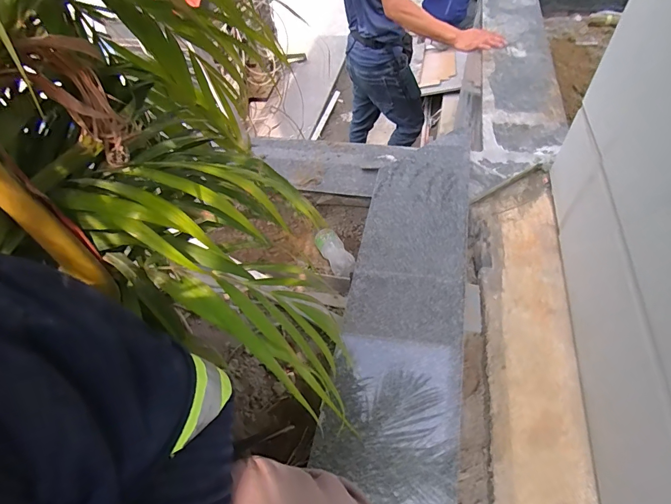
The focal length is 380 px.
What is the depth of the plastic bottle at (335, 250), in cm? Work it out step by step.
Edges: (320, 230), (350, 276)
Physical span ≈ 13.4 cm
Apparent span = √((350 - 320)² + (276 - 230)²) = 55 px
Depth = focal length · physical span / apparent span = 380 · 13.4 / 55 = 92.6 cm
